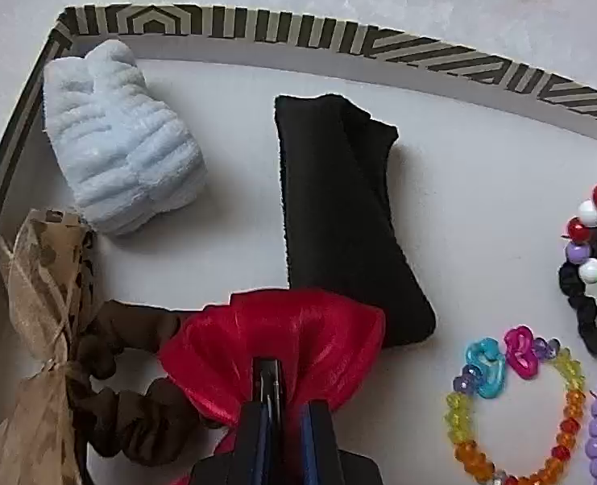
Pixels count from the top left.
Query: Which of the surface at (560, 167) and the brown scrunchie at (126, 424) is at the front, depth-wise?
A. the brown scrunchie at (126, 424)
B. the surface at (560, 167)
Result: A
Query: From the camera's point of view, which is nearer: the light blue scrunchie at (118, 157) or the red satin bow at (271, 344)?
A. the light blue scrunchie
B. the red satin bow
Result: B
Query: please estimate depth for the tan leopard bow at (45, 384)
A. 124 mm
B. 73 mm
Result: A
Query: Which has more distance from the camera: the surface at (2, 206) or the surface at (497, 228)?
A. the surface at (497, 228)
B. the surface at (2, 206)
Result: A
